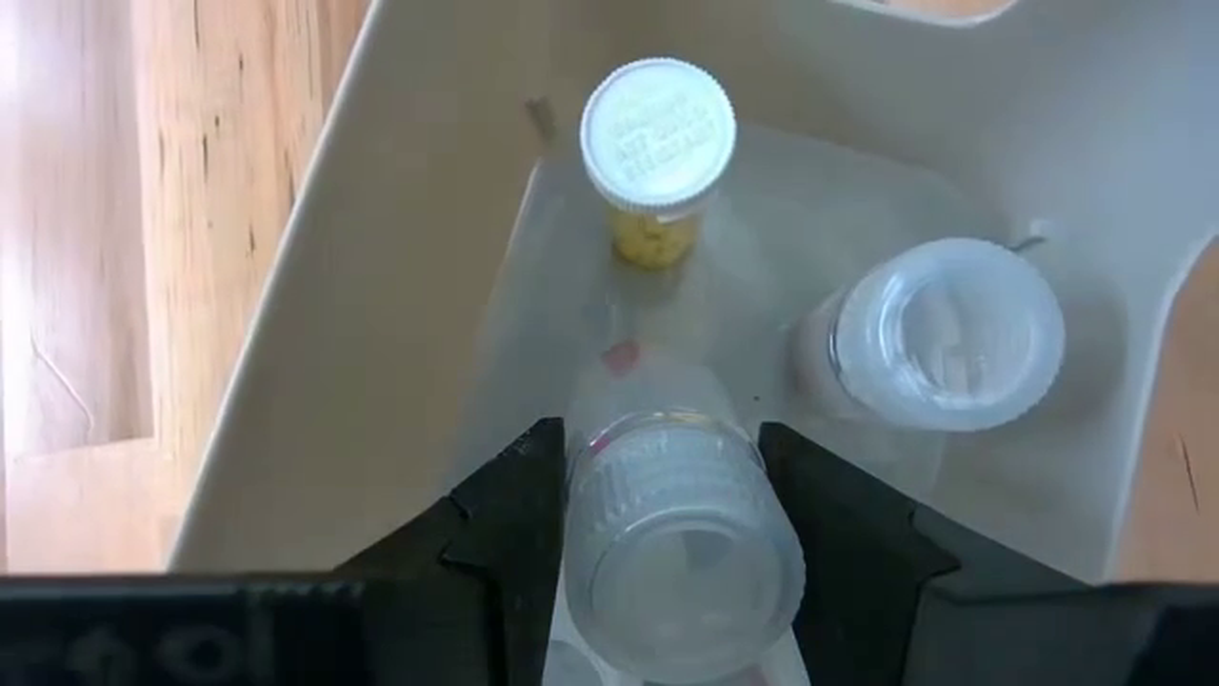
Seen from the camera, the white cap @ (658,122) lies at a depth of 4.1 in.
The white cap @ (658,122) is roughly 1.0 in across.
